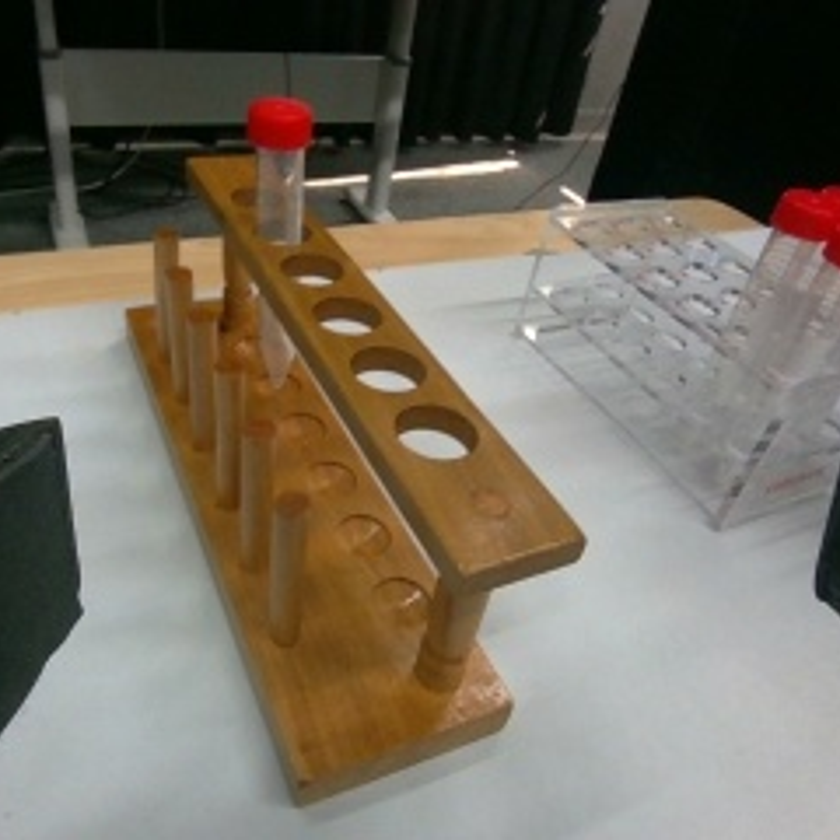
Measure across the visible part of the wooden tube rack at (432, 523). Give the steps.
Actual size ≈ 17.3 cm
Edges: (286, 245), (465, 742)
Apparent size = √((465 − 286)² + (742 − 245)²) = 528 px
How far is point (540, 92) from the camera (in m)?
2.484
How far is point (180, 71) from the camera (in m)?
1.584
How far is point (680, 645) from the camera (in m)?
0.268
